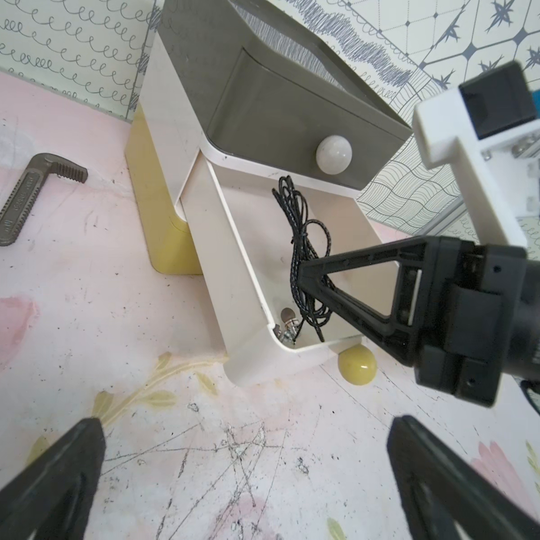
Input: If we keep only the pixel columns to the right of the grey wrench seen at (46,164)'s center, is the white knob seen at (334,149)'s center kept?
A. yes B. no
Output: A
Input: In the camera's image, would moving the grey wrench seen at (46,164) straight to the left head it toward the white knob seen at (334,149)?
A. no B. yes
Output: A
